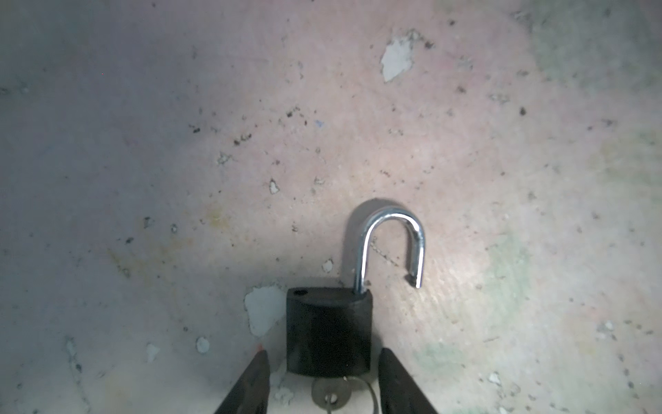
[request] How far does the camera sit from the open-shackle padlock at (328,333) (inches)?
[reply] approx. 3.2 inches
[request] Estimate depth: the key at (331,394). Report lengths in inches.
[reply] approx. 3.8 inches
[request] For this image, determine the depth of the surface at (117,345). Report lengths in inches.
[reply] approx. 4.0 inches
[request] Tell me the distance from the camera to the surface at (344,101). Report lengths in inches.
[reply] approx. 3.3 inches
